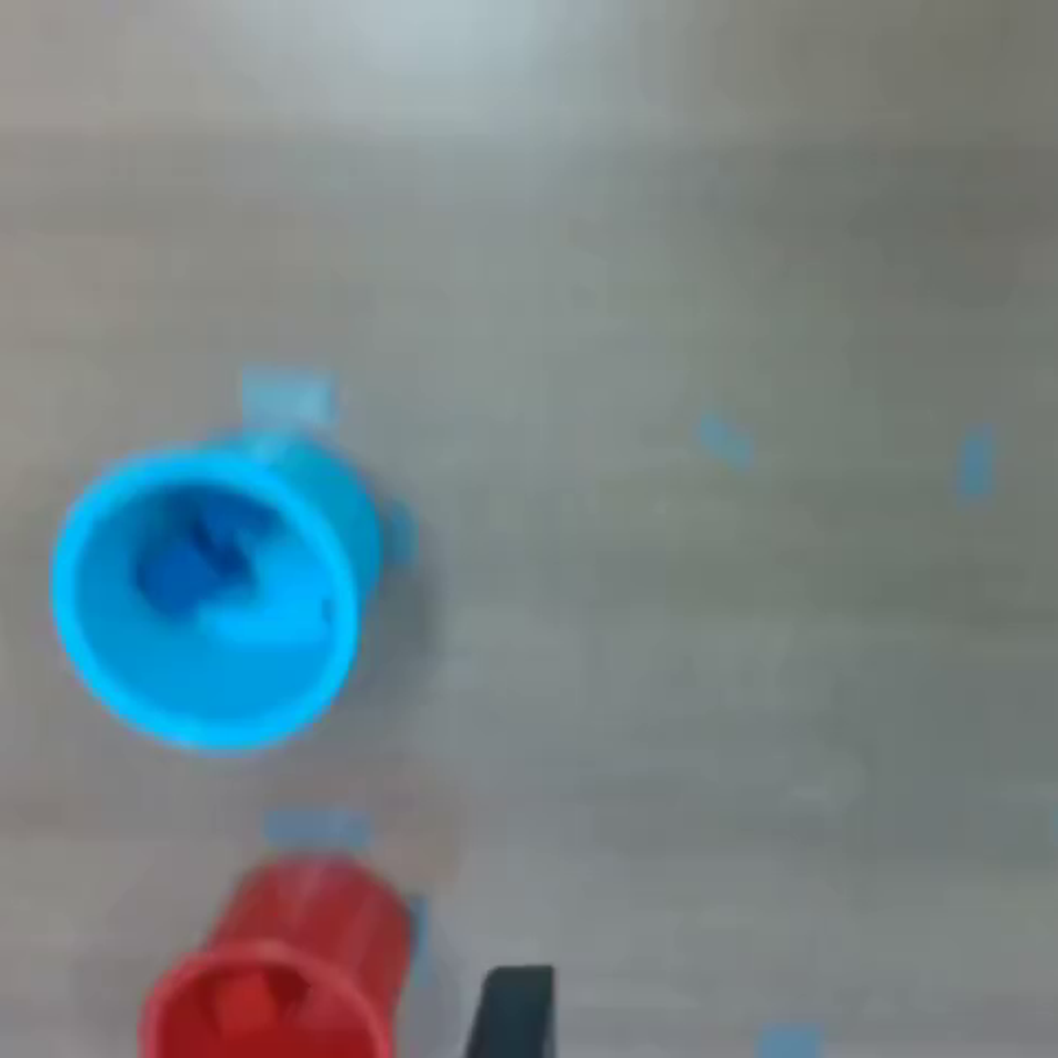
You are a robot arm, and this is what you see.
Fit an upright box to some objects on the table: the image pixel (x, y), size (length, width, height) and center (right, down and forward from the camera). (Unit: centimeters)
1. blue cup: [212, 596], [10.0, 9.9, 7.5], [-10.2, 1.6, 49.2] cm

